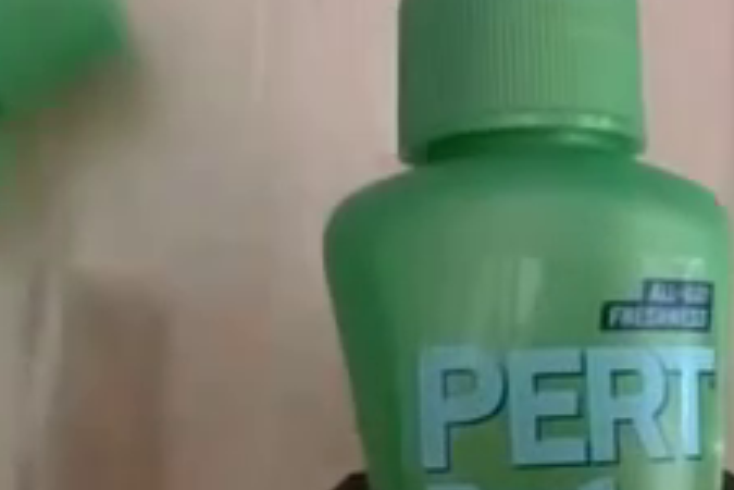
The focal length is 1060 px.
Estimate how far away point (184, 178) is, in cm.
13.8
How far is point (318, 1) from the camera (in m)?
0.141
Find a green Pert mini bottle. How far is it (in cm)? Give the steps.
Position in the image: (533, 256)
Endpoints: (363, 434), (722, 434)
Size in the image = 722 - 363 = 359 px
Real size: about 2.9 cm
Depth = focal length * real size / size in the image = 1060 * 2.9 / 359 = 8.6 cm
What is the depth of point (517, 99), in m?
0.087
